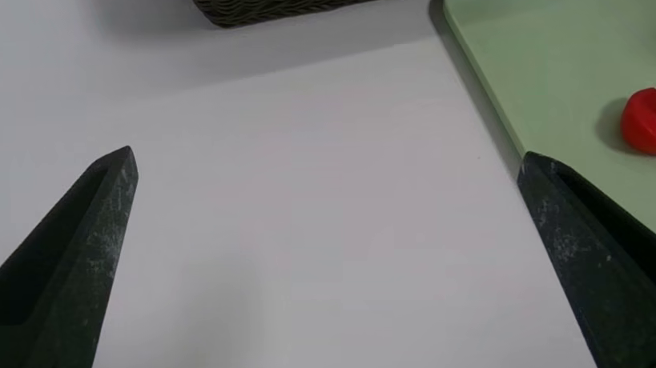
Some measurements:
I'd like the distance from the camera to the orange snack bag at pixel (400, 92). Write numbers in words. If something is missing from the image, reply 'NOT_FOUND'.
NOT_FOUND
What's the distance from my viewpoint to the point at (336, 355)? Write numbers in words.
Twenty-seven centimetres.
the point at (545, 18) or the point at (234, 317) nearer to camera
The point at (234, 317).
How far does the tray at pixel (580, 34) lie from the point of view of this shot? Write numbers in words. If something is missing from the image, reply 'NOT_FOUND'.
Thirty-eight centimetres.
